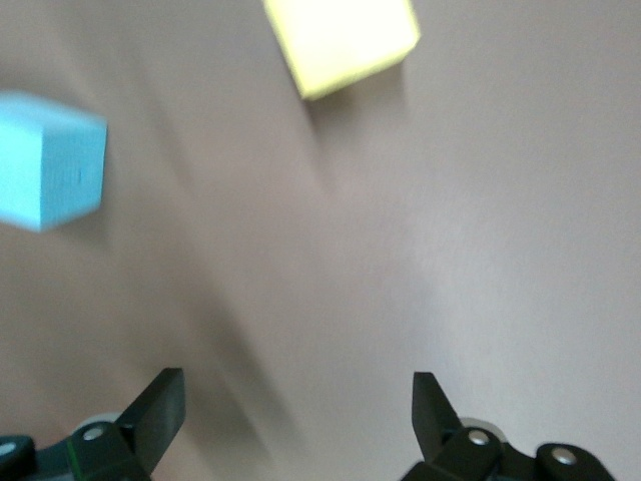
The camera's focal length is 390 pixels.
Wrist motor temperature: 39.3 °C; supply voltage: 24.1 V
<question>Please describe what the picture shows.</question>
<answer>The picture shows a light-blue block and a yellow block on a plain greyish surface, with two black gripper fingers at the bottom edge.</answer>
<question>What side-to-side motion aligns the claw with the light-blue cube at <49, 158>? Round it.</question>
<answer>It comes to 0.15m to the left.</answer>
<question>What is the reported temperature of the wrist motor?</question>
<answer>The wrist motor temperature is reported as 39.3 °C.</answer>
<question>What's the fingertip-to-target distance if the target is the yellow block at <341, 41>? Round it.</question>
<answer>0.16m in a straight line.</answer>
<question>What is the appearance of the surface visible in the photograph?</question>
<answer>It is a plain, smooth, greyish surface with soft shadows across it.</answer>
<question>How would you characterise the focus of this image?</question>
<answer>Soft and slightly blurred.</answer>
